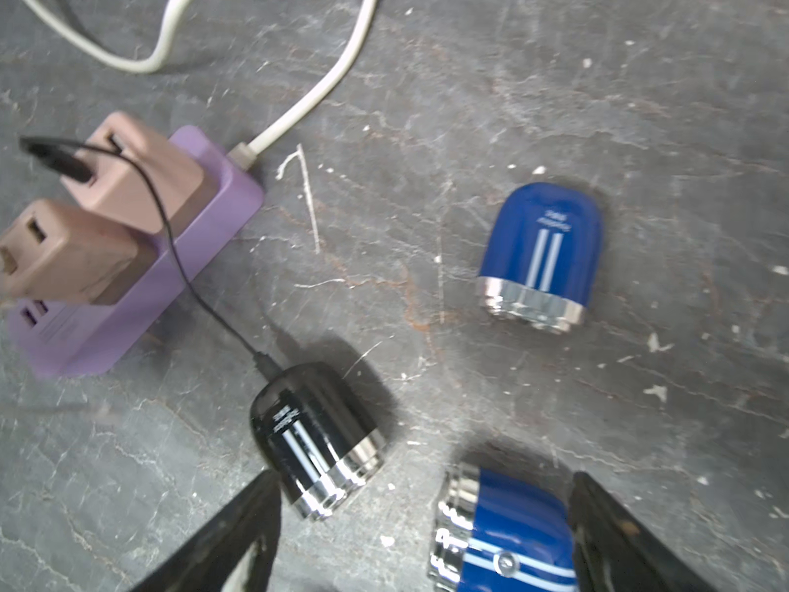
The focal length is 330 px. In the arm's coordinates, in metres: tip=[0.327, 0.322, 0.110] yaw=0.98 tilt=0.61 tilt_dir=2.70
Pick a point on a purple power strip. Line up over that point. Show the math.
Purple power strip: pixel (79, 338)
Spot straight below the gripper: (447, 416)
Offset right in the image: about -0.206 m
Offset up in the image: about 0.039 m
Image right, in the arm's axes = (cos(yaw), sin(yaw)) = (cos(0.98), sin(0.98)) = (0.557, 0.830)
Image up, in the arm's axes = (-sin(yaw), cos(yaw)) = (-0.830, 0.557)
Move = offset right * image right + offset up * image up = -0.206 * (0.557, 0.830) + 0.039 * (-0.830, 0.557) = (-0.147, -0.149) m
Target = tip + move = (0.327, 0.322) + (-0.147, -0.149) = (0.180, 0.173) m
Length of the move = sqrt((-0.147)^2 + (-0.149)^2) = 0.209 m
Lined up to begin with (within 0.02 m)? 0.209 >= 0.02, so no
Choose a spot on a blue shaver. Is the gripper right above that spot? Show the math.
Blue shaver: pixel (542, 253)
Spot straight below the gripper: (447, 416)
Offset right in the image: about 0.047 m
Offset up in the image: about 0.079 m
Image right, in the arm's axes = (cos(yaw), sin(yaw)) = (cos(0.98), sin(0.98)) = (0.557, 0.830)
Image up, in the arm's axes = (-sin(yaw), cos(yaw)) = (-0.830, 0.557)
Move = offset right * image right + offset up * image up = 0.047 * (0.557, 0.830) + 0.079 * (-0.830, 0.557) = (-0.039, 0.083) m
Target = tip + move = (0.327, 0.322) + (-0.039, 0.083) = (0.288, 0.405) m
Length of the move = sqrt((-0.039)^2 + 0.083^2) = 0.092 m
Lined up (within 0.02 m)? 0.092 >= 0.02, so no
